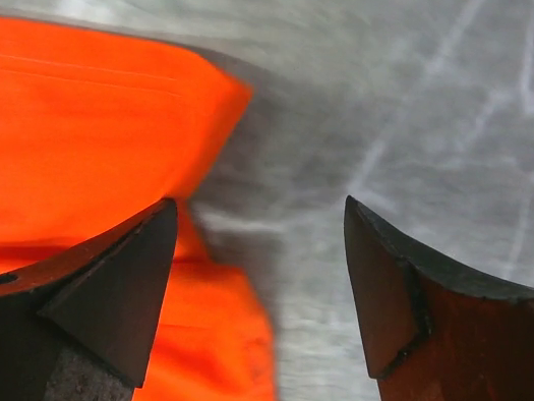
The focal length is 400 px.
Looking through the camera, the orange cloth at (71, 126) is about 14.7 cm away.
Relative to the jaws, the side-to-side position of the orange cloth at (71, 126) is 6.9 cm left.
